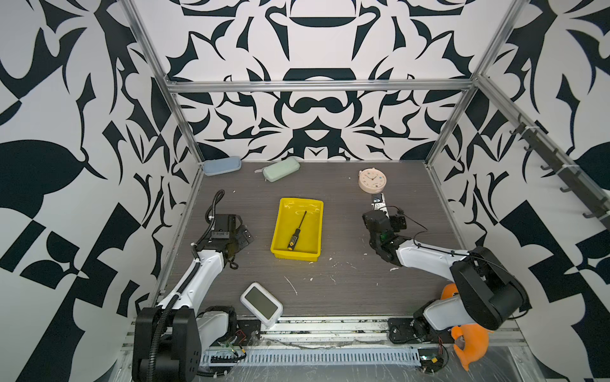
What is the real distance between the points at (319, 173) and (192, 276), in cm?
79.6
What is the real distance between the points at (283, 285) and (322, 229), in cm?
24.1
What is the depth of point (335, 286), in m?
0.850
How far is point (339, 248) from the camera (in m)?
0.944
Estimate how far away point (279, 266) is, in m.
0.897
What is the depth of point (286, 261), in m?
0.903
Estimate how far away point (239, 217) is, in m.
0.729
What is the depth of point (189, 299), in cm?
45.0
